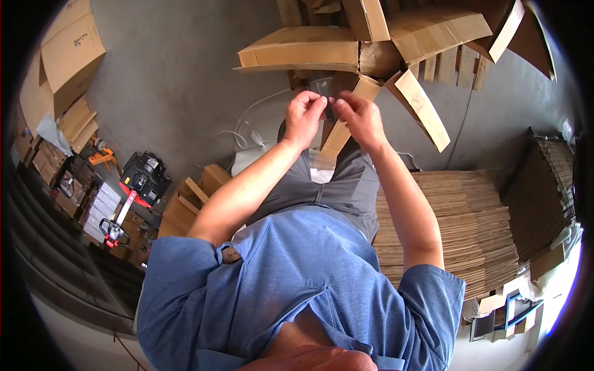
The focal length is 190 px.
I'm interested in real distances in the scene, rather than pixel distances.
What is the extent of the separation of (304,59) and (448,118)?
3.395ft

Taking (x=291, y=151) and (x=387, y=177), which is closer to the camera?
(x=387, y=177)

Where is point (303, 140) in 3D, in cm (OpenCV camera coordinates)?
(1.3, -8.3, 37.5)

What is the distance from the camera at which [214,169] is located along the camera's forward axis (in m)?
1.547

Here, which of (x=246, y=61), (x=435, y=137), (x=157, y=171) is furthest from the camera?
(x=157, y=171)

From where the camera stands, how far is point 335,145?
581 millimetres

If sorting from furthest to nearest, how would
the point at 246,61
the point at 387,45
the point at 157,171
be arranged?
1. the point at 157,171
2. the point at 246,61
3. the point at 387,45

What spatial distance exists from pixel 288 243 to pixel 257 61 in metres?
0.425

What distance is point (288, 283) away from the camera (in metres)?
0.209

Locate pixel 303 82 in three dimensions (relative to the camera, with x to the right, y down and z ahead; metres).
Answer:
(0.036, -0.534, 0.927)

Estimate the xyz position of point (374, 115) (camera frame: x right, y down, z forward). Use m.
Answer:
(0.148, -0.126, 0.327)

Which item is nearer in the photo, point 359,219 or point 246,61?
point 246,61

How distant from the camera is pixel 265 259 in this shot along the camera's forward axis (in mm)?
242

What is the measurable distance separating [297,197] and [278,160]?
209mm

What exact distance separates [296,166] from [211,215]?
379 millimetres

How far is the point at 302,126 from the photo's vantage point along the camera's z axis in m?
0.361

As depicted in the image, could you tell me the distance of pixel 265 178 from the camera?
14.69 inches

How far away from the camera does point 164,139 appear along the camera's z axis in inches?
62.87

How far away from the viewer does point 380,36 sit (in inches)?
11.90

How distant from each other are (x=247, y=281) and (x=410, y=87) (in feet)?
1.687

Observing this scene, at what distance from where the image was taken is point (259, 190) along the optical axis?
1.222 feet

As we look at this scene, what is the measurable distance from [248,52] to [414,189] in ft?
1.596
